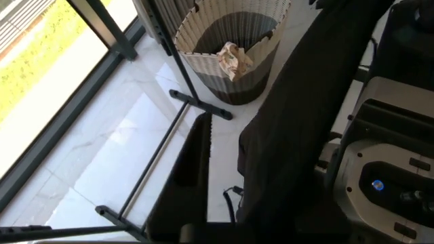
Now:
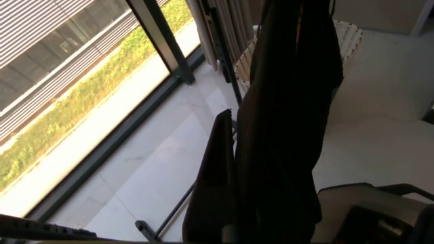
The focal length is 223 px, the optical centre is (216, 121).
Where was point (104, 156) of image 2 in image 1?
[47, 147]
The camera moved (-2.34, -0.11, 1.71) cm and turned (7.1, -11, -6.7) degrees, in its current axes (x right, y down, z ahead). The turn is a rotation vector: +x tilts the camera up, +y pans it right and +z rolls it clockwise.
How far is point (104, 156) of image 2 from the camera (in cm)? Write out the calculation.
In image 1: (47, 147)
Lens distortion: small
Without the rotation = (47, 147) rotated by (-7.1, 11, 6.7) degrees = (101, 155)
Parallax in x = 101 − 104 = -3 px, too small to triangulate
Depth by eye ≈ 92.9 cm
